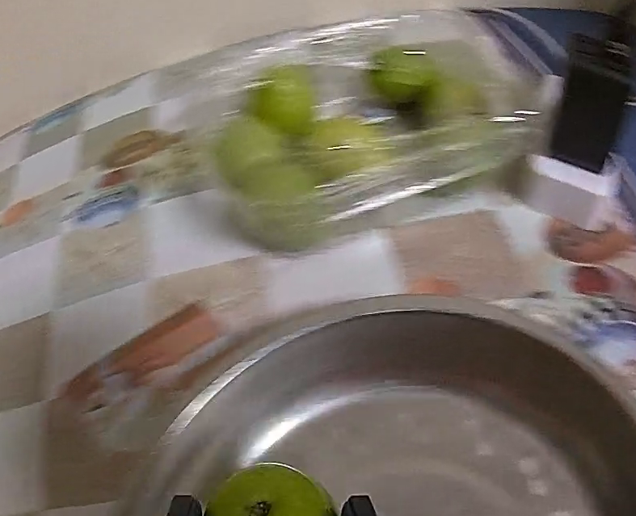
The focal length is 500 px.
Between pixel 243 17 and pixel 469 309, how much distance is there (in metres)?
0.346

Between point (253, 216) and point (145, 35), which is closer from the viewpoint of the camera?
point (253, 216)

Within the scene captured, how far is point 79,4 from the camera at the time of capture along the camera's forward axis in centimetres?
36.5

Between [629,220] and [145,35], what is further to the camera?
[145,35]

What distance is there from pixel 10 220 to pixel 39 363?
0.147 m

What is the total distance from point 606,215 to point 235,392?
0.233 meters

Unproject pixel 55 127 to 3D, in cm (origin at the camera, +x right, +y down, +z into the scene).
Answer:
(-23.0, -13.2, 40.0)

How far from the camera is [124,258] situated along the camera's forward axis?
283 mm

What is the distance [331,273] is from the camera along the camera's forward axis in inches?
10.09

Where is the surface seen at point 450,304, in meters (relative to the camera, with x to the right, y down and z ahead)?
(0.055, 0.018, 0.200)

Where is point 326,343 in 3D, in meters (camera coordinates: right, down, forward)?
(0.003, 0.035, 0.202)

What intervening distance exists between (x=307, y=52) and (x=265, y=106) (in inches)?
2.01

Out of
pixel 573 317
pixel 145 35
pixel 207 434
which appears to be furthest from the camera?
pixel 145 35

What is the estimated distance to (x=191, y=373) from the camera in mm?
230

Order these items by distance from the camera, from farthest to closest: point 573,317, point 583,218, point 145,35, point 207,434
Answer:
point 145,35
point 583,218
point 573,317
point 207,434

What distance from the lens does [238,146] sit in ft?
0.889

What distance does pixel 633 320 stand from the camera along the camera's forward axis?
0.217m

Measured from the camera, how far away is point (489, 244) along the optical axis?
256 millimetres

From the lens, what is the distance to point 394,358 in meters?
0.207

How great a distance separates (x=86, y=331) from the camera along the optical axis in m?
0.255

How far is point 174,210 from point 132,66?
211 millimetres

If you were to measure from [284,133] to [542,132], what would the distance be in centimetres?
14.5

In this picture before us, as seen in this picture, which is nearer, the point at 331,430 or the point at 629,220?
the point at 331,430
